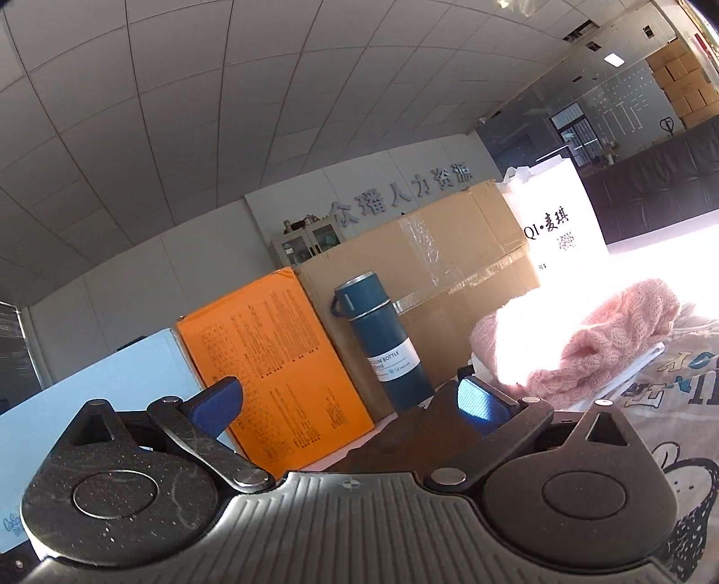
Question: Let me know the depth of pixel [163, 322].
Answer: 343 centimetres

Question: How far are pixel [125, 51] and pixel [401, 127] from each other?
Answer: 364 centimetres

Question: what depth is pixel [125, 51] at
Answer: 110 centimetres

